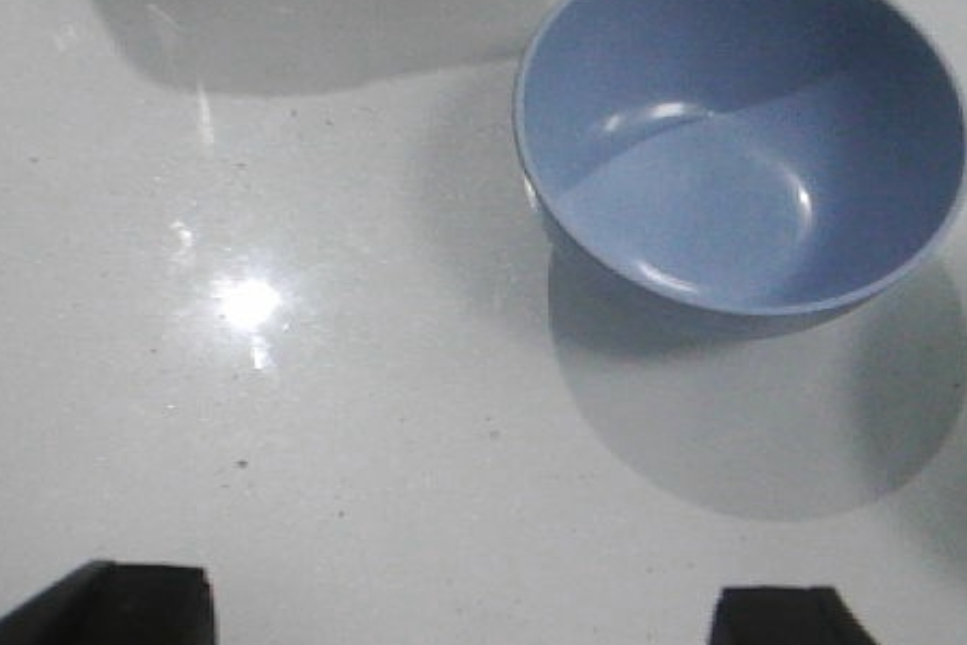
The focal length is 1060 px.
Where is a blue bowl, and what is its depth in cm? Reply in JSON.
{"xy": [743, 130], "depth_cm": 36.8}
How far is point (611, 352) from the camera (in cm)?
34.3
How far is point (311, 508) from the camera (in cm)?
31.9
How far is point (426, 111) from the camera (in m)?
0.380
